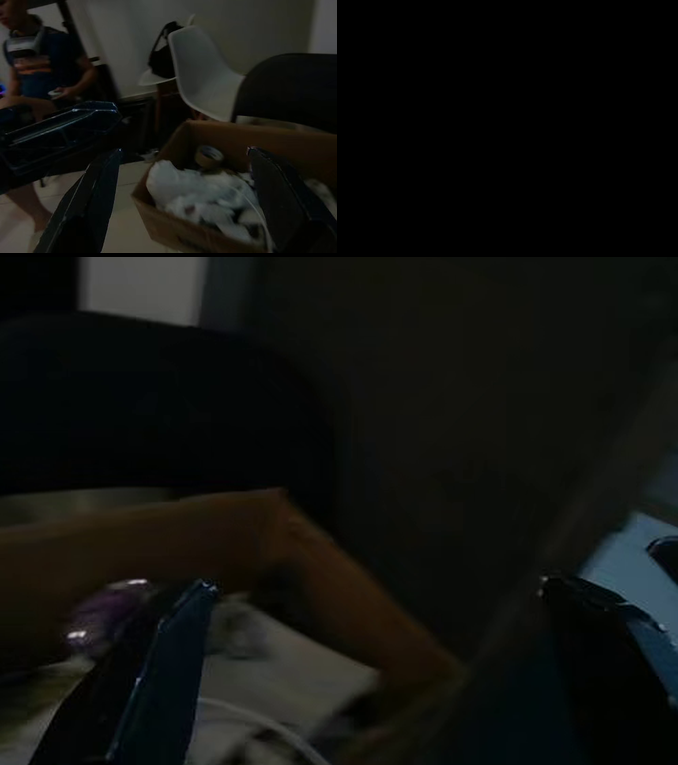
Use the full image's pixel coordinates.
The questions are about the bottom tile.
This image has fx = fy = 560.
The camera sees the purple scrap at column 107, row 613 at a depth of 0.46 meters.
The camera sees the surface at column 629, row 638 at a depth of 0.08 meters.
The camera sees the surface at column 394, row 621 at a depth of 0.47 meters.
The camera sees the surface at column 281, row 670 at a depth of 0.46 meters.
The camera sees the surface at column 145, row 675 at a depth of 0.07 meters.
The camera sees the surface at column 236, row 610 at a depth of 0.50 meters.
